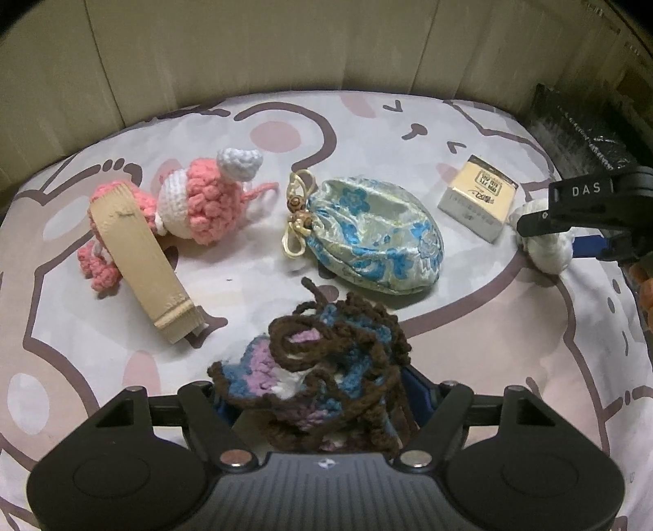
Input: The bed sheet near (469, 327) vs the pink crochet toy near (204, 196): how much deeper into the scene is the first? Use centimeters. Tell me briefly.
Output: by 2.6 cm
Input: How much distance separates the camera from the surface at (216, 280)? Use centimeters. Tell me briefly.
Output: It's 18.4 cm away.
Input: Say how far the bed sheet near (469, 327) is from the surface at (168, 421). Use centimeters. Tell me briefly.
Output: Around 17.9 cm, point to point.
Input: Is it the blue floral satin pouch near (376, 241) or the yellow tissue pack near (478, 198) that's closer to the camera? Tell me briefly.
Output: The blue floral satin pouch sits closer.
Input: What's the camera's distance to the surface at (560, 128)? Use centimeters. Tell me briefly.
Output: Around 28.3 cm.
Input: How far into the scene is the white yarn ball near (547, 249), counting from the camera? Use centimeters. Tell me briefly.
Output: About 18.9 cm.
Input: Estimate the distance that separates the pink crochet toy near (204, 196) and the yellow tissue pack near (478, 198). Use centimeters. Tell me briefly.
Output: My estimate is 19.5 cm.
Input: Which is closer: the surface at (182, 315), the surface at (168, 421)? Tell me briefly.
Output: The surface at (168, 421) is nearer.
